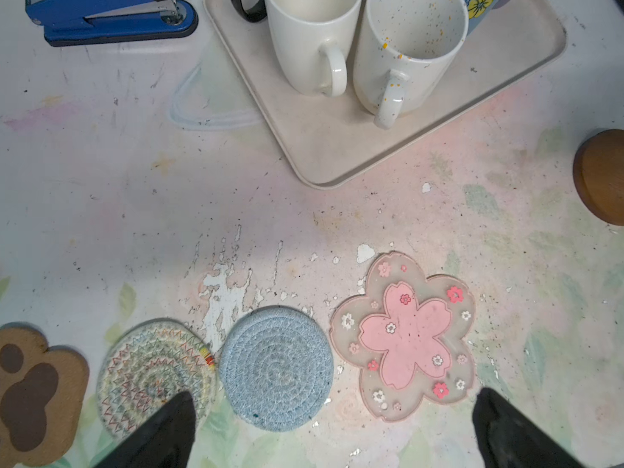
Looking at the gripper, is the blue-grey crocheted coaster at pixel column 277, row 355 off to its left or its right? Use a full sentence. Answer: Relative to the end effector, the blue-grey crocheted coaster at pixel column 277, row 355 falls on the left.
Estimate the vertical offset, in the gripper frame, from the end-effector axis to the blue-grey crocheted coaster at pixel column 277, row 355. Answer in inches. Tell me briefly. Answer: Shift 5.4 in down.
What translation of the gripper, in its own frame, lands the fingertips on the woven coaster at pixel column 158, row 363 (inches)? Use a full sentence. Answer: Go 6.4 in to the left, 5.3 in down and 5.2 in forward.
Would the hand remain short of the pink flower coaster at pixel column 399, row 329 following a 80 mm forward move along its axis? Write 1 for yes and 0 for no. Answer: 1
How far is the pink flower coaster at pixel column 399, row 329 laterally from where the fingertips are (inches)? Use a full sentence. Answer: Lining my fingers up with the pink flower coaster at pixel column 399, row 329 takes a sideways move of 2.8 in to the right.
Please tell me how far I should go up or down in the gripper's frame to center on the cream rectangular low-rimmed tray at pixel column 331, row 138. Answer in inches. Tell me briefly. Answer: The gripper should go 1.3 in up.
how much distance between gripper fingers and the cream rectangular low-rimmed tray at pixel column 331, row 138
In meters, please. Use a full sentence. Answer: The distance separating the cream rectangular low-rimmed tray at pixel column 331, row 138 from the fingertips is 0.272 m.
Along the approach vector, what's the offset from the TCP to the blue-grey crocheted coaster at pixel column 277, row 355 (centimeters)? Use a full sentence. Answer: Along where the gripper points, the separation between its tips and the blue-grey crocheted coaster at pixel column 277, row 355 is 13.9 cm.
